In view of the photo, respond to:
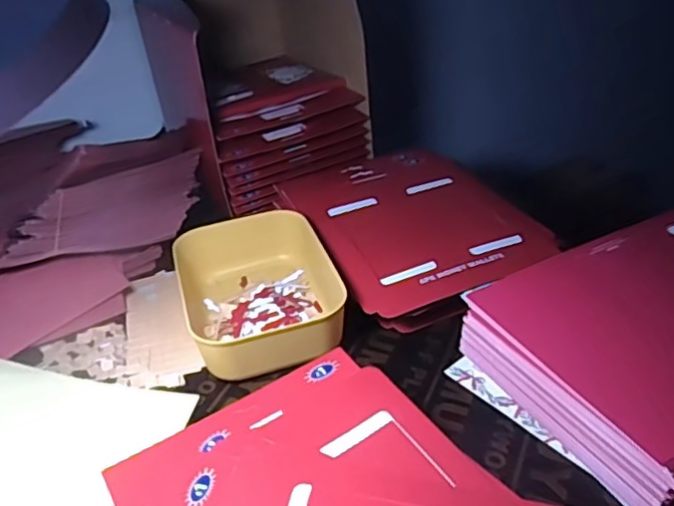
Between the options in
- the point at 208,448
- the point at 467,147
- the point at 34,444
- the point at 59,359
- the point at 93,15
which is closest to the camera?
the point at 93,15

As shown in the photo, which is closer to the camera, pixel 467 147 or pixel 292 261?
pixel 292 261

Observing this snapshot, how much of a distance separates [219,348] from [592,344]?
0.983ft

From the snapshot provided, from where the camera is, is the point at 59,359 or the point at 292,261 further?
the point at 292,261

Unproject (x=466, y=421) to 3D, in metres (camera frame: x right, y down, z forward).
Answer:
(0.102, 0.133, 0.488)

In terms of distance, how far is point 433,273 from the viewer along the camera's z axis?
594 millimetres

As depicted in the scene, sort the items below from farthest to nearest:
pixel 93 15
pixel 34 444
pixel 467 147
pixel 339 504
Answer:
pixel 467 147, pixel 34 444, pixel 339 504, pixel 93 15

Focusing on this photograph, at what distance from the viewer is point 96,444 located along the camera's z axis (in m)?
0.506

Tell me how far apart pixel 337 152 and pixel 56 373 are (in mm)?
430

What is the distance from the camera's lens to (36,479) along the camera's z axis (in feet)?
1.551

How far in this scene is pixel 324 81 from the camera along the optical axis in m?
0.839

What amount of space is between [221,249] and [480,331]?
32.4 centimetres

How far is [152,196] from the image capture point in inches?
27.98

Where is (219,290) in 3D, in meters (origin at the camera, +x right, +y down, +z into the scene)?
(-0.127, 0.041, 0.672)

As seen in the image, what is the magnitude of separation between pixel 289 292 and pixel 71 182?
26.9 centimetres

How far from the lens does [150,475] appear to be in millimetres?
409

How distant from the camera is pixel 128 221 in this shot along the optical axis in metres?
0.679

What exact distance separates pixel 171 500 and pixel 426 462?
0.164 m

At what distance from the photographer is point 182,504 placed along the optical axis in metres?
0.385

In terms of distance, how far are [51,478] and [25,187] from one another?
0.406 metres

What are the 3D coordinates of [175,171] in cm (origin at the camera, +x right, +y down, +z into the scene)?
(-19.2, -9.7, 73.7)

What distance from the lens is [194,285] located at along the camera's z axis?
25.22 inches
